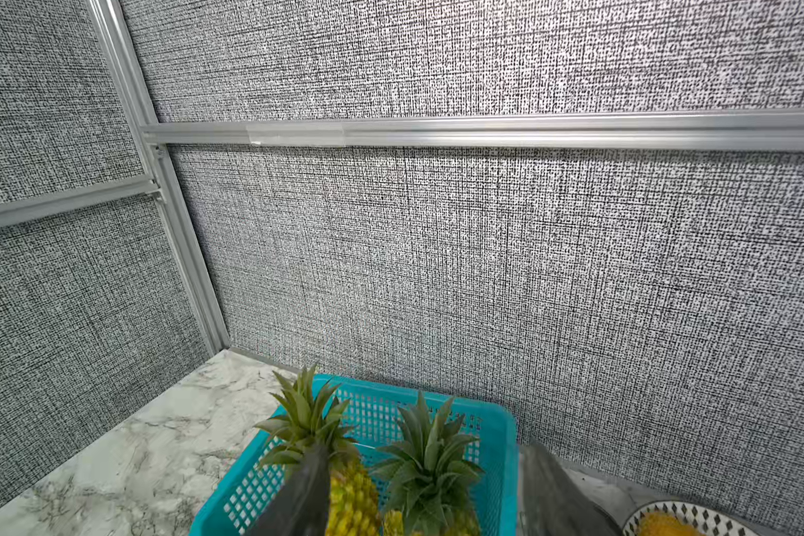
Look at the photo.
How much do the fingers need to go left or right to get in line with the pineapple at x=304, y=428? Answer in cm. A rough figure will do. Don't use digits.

Fourteen centimetres left.

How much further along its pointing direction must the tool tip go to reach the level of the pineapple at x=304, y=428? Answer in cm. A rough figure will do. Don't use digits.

Twenty centimetres.

